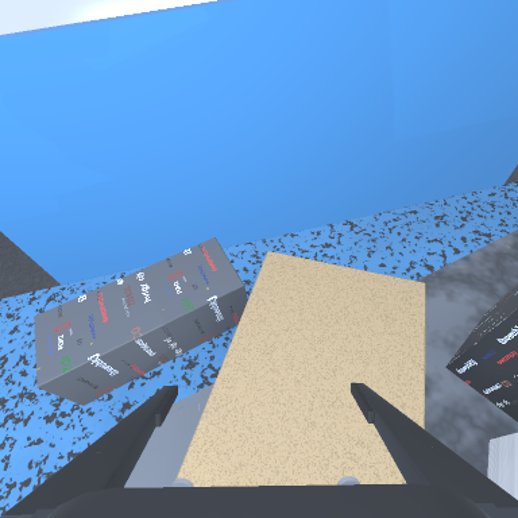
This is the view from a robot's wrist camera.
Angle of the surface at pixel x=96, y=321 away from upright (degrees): 90
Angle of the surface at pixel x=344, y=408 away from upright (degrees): 90
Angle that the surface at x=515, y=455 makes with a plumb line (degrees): 0
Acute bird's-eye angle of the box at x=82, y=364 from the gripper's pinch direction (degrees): 28
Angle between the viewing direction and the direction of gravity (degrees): 38
